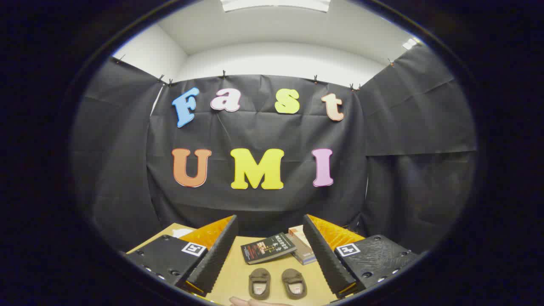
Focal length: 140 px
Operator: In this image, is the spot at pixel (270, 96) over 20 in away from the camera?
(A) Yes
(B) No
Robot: (A)
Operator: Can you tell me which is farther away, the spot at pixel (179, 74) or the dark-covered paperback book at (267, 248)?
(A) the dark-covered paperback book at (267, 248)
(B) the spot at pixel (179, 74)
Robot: (B)
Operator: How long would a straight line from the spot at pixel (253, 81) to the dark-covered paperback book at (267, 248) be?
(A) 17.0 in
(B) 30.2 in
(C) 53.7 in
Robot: (C)
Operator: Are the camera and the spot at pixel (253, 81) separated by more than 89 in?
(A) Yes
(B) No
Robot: (B)
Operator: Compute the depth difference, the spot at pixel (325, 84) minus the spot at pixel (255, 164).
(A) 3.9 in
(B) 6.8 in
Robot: (B)
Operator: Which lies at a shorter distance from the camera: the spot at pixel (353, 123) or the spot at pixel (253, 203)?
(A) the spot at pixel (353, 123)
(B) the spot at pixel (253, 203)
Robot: (B)
